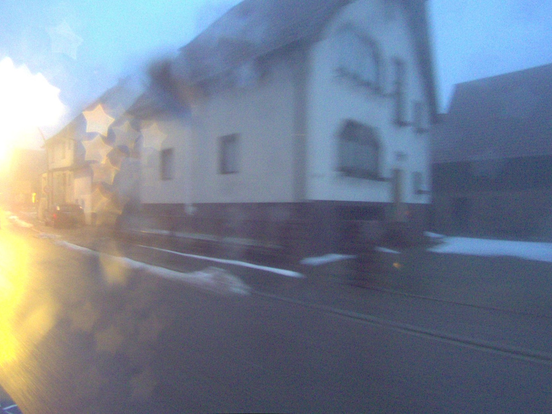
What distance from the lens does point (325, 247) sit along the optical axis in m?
9.50

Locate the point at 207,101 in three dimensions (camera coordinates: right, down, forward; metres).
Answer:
(-0.29, -0.43, 1.43)

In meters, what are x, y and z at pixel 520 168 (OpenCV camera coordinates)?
(11.10, -1.69, 16.45)

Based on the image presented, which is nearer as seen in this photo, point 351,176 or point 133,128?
point 133,128

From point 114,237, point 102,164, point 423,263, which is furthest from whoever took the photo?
point 102,164

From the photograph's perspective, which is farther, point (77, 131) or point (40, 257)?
point (77, 131)

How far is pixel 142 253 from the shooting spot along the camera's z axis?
33.5 ft

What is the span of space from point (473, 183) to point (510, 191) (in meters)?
1.55

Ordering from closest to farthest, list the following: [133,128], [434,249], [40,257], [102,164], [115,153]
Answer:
[133,128] < [40,257] < [434,249] < [115,153] < [102,164]

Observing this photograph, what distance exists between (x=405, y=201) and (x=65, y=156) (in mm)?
25136

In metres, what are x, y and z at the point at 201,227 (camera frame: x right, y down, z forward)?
(-2.70, 0.72, 12.23)

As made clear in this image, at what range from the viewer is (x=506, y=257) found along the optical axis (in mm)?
10412

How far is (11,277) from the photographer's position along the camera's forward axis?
287 inches

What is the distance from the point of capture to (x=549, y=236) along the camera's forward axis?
52.0 ft

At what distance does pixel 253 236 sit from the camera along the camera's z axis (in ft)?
34.0

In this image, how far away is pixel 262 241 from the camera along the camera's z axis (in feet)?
31.9

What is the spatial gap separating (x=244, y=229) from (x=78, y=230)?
14.0 metres

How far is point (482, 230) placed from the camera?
1746cm

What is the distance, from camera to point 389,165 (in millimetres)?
12704

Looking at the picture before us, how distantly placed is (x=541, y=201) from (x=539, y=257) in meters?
7.52

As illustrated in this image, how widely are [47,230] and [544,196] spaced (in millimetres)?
25404

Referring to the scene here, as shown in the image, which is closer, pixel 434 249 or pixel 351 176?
pixel 351 176

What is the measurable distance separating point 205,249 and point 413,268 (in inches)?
209
